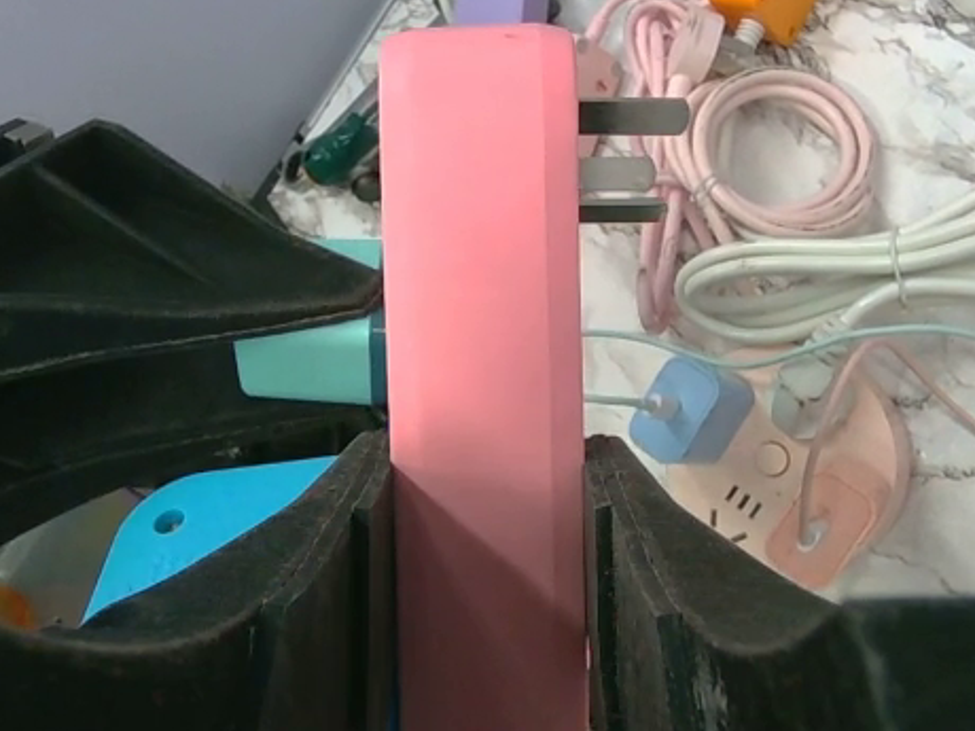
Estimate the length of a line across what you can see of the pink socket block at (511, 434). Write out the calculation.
Actual size ≈ 2.9 cm
Endpoints: (391, 436), (582, 433)
Size in pixels = √((582 - 391)² + (436 - 433)²) = 191 px
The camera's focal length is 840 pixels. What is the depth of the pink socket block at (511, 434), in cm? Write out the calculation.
Distance = focal length × actual size / size in pixels = 840 × 2.9 / 191 = 12.8 cm
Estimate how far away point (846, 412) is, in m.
0.34
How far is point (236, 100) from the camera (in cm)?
69.6
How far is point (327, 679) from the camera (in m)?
0.09
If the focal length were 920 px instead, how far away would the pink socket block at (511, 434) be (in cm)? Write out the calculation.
Distance = focal length × actual size / size in pixels = 920 × 2.9 / 191 = 14.0 cm
